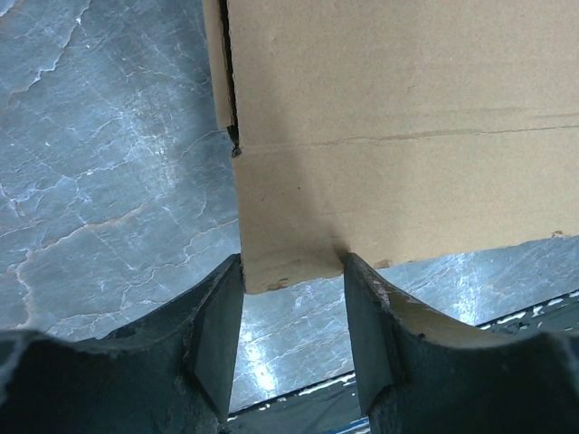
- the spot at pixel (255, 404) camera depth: 0.277 metres
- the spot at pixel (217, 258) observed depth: 0.215 metres
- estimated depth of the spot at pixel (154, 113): 0.174 metres
